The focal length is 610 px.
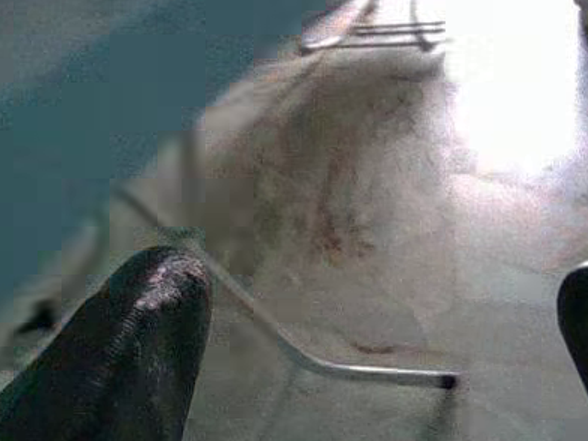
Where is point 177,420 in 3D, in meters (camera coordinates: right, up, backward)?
(-0.016, -0.028, -0.086)

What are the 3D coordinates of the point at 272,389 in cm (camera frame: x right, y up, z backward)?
(-3.4, -27.2, -97.5)

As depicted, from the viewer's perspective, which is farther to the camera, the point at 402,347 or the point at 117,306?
the point at 402,347

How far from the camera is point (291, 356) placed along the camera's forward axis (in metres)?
0.836

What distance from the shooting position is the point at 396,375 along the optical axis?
0.853 metres

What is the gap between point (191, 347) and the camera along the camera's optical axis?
0.299ft

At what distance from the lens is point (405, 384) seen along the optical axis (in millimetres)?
866

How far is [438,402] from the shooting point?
86.8cm

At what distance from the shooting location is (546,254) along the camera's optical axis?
40.68 inches

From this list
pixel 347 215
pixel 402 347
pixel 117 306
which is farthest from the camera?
pixel 347 215

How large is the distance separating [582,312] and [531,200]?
1153mm

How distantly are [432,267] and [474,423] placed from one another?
334mm

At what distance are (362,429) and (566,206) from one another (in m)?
0.591

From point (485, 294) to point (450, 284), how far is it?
67 millimetres

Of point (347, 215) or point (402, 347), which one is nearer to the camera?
point (402, 347)

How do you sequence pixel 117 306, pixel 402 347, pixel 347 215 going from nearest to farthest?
1. pixel 117 306
2. pixel 402 347
3. pixel 347 215

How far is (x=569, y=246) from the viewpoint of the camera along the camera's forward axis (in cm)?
103.4

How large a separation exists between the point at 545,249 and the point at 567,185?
0.650 ft

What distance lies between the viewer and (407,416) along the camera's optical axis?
2.843ft

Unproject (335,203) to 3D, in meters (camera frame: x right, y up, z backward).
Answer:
(0.093, 0.037, -1.341)

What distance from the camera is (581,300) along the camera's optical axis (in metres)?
0.093

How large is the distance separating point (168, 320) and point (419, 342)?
0.926 m
